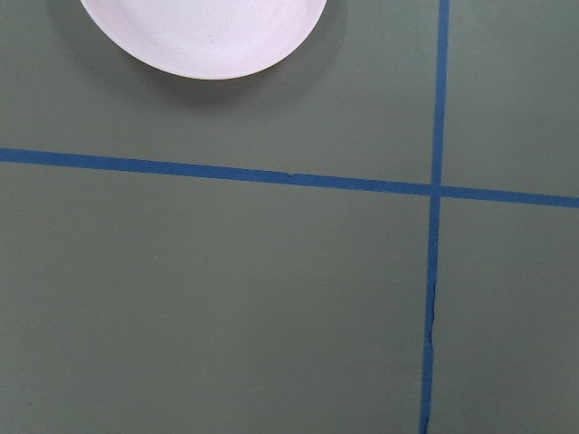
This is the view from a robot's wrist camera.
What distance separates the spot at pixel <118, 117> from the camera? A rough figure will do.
330 millimeters or so.

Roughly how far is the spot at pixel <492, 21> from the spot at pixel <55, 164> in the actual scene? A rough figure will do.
roughly 405 millimeters

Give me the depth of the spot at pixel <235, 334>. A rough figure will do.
The spot at pixel <235, 334> sits about 344 millimeters away.

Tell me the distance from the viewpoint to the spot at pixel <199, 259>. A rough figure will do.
Estimated at 340 millimeters.

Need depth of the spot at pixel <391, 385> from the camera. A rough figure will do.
Roughly 368 millimeters.

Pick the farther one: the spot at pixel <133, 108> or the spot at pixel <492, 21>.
The spot at pixel <492, 21> is farther.

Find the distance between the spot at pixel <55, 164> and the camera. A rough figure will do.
321 millimeters from the camera.

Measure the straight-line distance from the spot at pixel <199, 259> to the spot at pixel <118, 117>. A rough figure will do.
It's about 130 millimeters.

